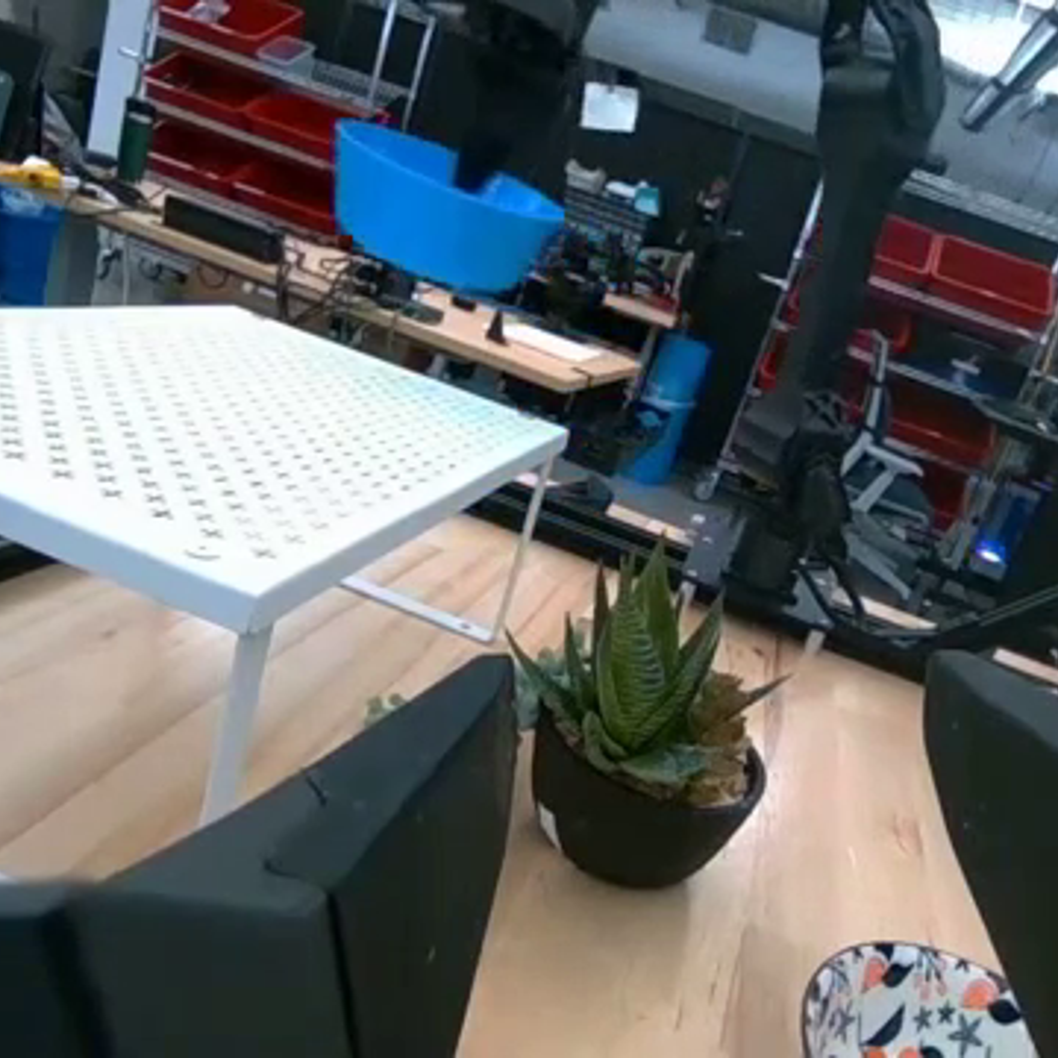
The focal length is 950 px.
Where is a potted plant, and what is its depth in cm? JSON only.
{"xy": [645, 759], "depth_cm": 36.0}
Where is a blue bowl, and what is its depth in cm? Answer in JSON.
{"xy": [442, 233], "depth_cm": 44.5}
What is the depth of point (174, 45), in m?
2.988
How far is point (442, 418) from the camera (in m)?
0.474
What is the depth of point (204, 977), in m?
0.044
